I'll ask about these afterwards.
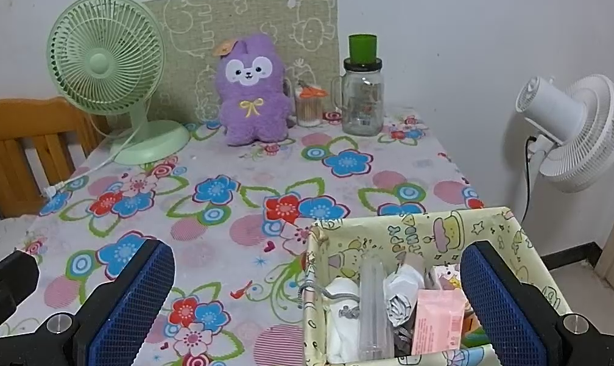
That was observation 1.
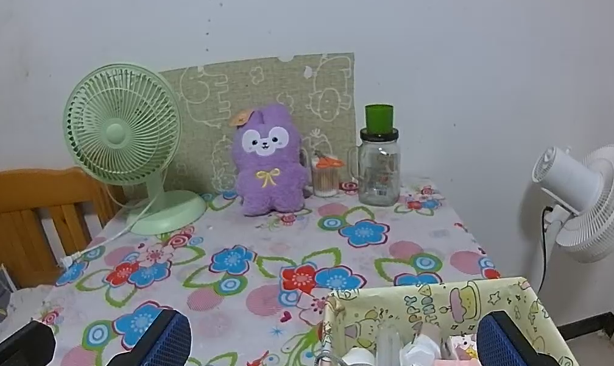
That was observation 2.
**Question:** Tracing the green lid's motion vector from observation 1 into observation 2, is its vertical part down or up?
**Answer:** down

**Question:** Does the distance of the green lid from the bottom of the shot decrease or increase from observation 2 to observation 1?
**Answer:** increase

